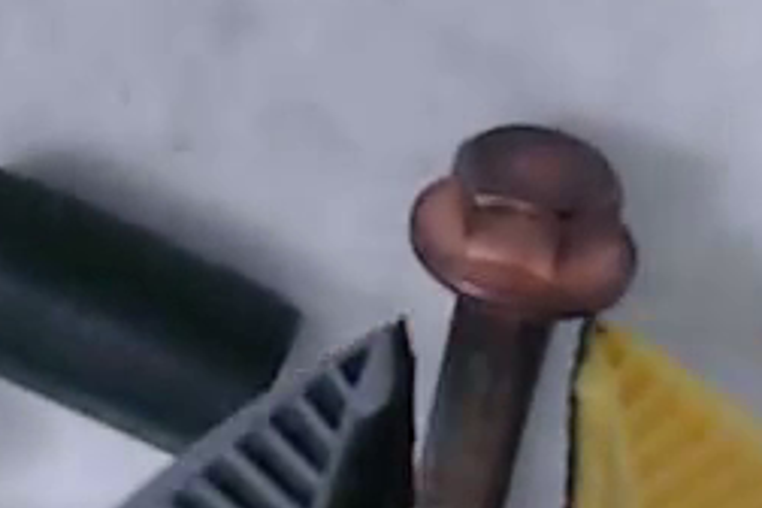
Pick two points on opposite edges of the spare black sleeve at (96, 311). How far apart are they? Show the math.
Real span ≈ 1.9 cm
Edges: (57, 400), (135, 224)
Apparent span = √((135 − 57)² + (400 − 224)²) = 193 px
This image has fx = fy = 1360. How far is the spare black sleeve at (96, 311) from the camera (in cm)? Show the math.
Distance from the camera = focal length × real span / apparent span = 1360 × 1.9 / 193 = 13.4 cm
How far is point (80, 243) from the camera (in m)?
0.13
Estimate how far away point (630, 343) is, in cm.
12.5
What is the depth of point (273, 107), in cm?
13.6
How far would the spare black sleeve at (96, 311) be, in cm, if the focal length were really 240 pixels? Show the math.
Distance from the camera = focal length × real span / apparent span = 240 × 1.9 / 193 = 2.4 cm
